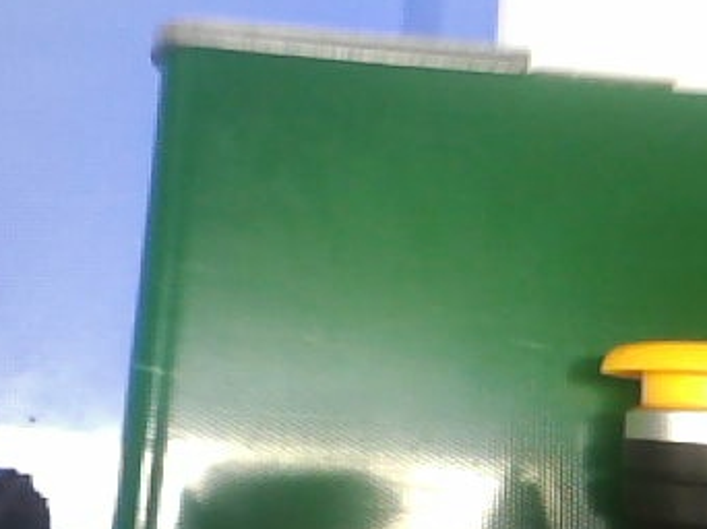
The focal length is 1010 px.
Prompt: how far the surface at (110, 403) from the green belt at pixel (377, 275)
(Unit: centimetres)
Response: Roughly 9 centimetres.

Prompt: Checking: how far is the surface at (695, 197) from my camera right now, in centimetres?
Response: Close to 22 centimetres.

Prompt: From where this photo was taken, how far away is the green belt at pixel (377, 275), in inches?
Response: That's 8 inches.

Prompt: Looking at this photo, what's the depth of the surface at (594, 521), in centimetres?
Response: Close to 20 centimetres.

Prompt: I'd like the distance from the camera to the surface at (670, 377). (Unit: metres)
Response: I'd say 0.19 metres.

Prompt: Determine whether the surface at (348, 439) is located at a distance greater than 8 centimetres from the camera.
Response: Yes

